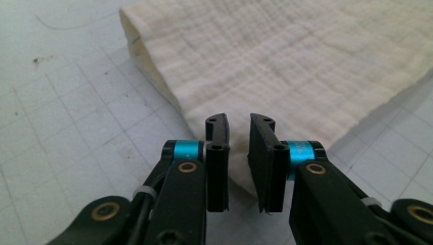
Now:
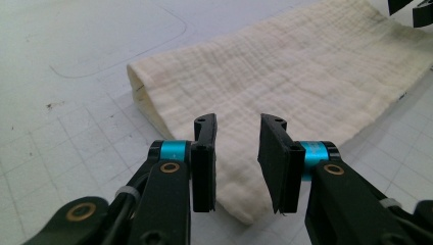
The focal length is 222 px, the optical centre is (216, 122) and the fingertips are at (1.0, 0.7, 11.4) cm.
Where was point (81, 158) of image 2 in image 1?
[71, 120]
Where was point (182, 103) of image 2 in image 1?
[185, 57]
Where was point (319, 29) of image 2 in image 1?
out of view
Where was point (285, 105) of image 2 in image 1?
[307, 63]
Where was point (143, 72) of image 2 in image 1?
[138, 19]
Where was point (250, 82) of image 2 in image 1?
[266, 35]
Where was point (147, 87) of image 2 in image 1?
[143, 36]
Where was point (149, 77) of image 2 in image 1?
[146, 24]
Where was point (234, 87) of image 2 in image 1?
[247, 40]
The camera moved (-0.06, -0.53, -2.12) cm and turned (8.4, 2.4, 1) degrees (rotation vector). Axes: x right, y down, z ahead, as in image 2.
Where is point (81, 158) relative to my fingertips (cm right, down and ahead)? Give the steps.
Match in image 1: (71, 120)
Lens distortion: small
With the camera's turn undone = (71, 120) rotated by (-8.4, -2.4, -1) degrees = (56, 156)
Disparity in x = 56 − 81 = -25 px
Pixels from centre = 56 − 216 = -160 px
Depth = (focal length × move right − pixels from centre × move ahead) / disparity = (222 × (-0.06) − (-160) × (-2.12)) / (-25) = (-13.32 − 339.2) / (-25) = -352.52 / (-25) = 14.1 cm
Right of the camera = (x − centre x) × depth / focal length = (81 − 216) × 14.1 / 222 = -8.6 cm
Down from the camera = (y − centre y) × depth / focal length = (158 − 122) × 14.1 / 222 = 2.3 cm
Offset = (right, down, depth) − fingertips = (-8.6, 2.3, 14.1) − (1.0, 0.7, 11.4) = (-9.6, 1.6, 2.7) cm
Between the fingers? no
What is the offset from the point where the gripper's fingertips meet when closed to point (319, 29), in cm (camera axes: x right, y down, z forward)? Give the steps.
Match in image 1: out of view, so can't triangulate
Depth ≈ 24.7 cm
Right of the camera ≈ 11.5 cm
Down from the camera ≈ -10.5 cm
Offset = (right, down, depth) − fingertips = (11.5, -10.5, 24.7) − (1.0, 0.7, 11.4) = (10.5, -11.2, 13.3) cm
Between the fingers? no
